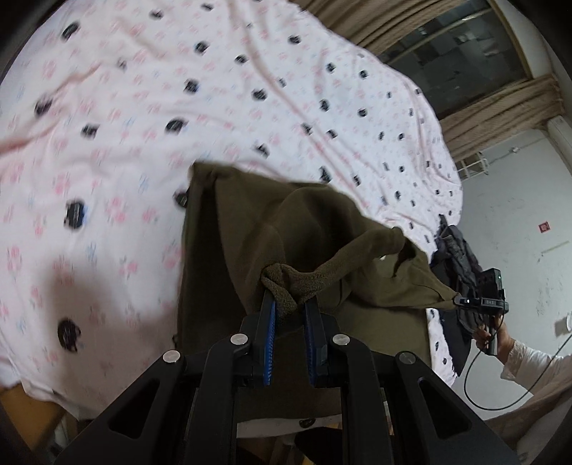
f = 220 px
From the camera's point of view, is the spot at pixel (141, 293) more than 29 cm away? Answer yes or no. no
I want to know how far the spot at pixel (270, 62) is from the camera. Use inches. ~16.0 in
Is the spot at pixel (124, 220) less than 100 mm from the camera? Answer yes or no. no
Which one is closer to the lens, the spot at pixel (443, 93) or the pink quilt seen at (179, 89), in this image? the pink quilt seen at (179, 89)
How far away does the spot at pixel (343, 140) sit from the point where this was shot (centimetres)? ~52.4 cm
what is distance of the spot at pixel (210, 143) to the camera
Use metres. ~0.293 m
